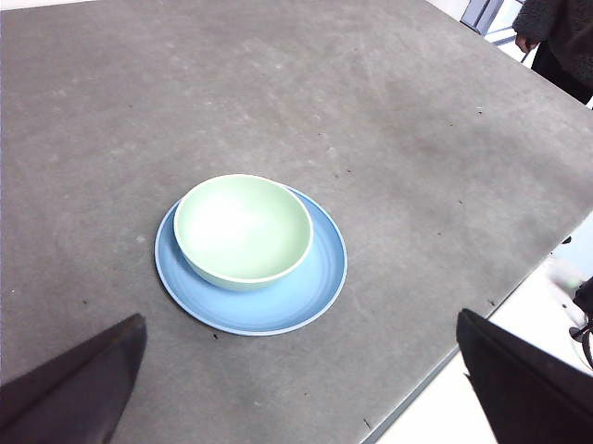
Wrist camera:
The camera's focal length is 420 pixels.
Where in the image do you see a bowl, and how far from the camera (in cm)? (243, 227), 48.6 cm
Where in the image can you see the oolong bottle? I can't find the oolong bottle in this picture.
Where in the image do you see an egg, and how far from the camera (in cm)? No egg in view, so I can't say.
what depth is the plate at 45.9 cm
